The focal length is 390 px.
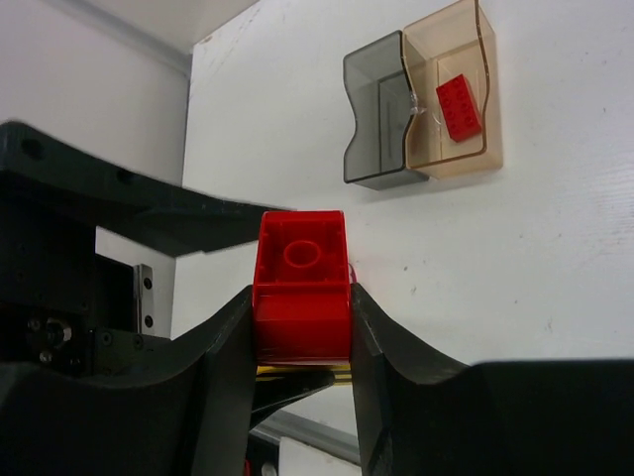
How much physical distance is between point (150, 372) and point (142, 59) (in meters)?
0.975

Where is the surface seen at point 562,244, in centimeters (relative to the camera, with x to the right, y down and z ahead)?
(22.2, 0.3, 35.4)

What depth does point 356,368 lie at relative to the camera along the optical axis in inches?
4.28

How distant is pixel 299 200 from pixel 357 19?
0.880 feet

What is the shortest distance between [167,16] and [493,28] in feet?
2.098

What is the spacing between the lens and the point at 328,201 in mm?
547

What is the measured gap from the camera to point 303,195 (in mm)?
581

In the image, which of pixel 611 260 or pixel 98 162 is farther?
pixel 611 260

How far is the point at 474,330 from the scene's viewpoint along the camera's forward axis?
398 millimetres

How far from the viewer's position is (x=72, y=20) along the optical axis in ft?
2.503

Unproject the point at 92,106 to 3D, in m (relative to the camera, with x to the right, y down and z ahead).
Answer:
(-0.457, -0.271, 0.782)

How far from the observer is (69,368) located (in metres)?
0.149

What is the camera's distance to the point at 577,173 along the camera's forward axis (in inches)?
13.89

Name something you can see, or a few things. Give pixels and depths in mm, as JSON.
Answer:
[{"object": "red lego", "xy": [300, 254], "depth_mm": 142}, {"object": "flat red brick", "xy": [461, 107], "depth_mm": 407}]

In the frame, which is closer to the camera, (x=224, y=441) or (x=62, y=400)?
(x=62, y=400)

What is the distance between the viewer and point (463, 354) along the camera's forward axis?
1.323 feet

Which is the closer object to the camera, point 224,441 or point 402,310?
point 224,441

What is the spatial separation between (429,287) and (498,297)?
7.4 cm
